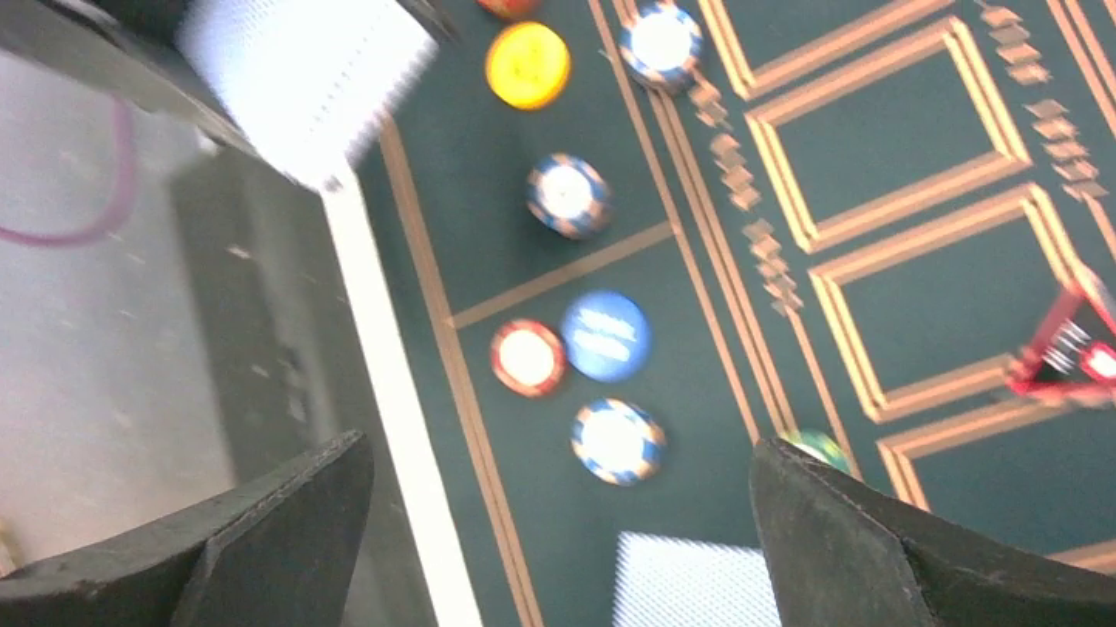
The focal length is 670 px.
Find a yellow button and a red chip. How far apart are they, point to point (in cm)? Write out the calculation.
Yellow button: at (530, 53), depth: about 40.2 cm
Red chip: at (526, 343), depth: about 37.8 cm
Difference in the image plane: about 17.6 cm
Depth difference = 40.2 - 37.8 = 2.4 cm
Distance = sqrt(difference in the image plane^2 + depth difference^2) = sqrt(17.6^2 + 2.4^2) = 17.8 cm
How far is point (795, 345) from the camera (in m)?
0.343
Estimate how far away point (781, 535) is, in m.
0.129
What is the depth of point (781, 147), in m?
0.352
